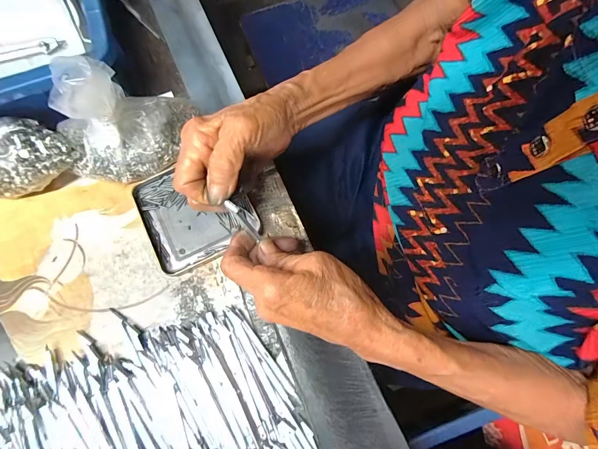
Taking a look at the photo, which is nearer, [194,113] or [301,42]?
[194,113]

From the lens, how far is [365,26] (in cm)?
103.6

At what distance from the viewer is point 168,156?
31.0 cm

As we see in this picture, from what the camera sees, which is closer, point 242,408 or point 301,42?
point 242,408

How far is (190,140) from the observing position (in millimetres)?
225

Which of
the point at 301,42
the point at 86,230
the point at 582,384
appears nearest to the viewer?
the point at 582,384

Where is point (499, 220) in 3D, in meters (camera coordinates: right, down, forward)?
(0.142, -0.003, 0.226)

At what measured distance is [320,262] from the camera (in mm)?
208

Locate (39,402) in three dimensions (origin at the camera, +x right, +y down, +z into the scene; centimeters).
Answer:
(-20.1, 13.8, 24.7)

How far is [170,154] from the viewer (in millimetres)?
310

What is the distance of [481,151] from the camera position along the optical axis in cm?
23.0

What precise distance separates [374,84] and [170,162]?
212 mm

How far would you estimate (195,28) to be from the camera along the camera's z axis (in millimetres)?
362

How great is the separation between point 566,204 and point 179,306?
292 mm

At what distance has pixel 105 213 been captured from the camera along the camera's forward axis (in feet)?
1.01

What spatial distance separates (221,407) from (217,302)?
0.268ft

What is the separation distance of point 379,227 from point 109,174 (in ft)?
0.89

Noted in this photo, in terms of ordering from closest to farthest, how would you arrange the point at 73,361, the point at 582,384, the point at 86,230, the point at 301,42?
1. the point at 582,384
2. the point at 73,361
3. the point at 86,230
4. the point at 301,42

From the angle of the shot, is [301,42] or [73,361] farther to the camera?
[301,42]

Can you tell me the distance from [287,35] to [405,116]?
2.936 feet

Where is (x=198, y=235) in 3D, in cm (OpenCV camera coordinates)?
(-9.4, 1.1, 29.9)

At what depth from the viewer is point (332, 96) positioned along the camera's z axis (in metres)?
0.28

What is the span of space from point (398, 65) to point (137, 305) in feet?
1.08
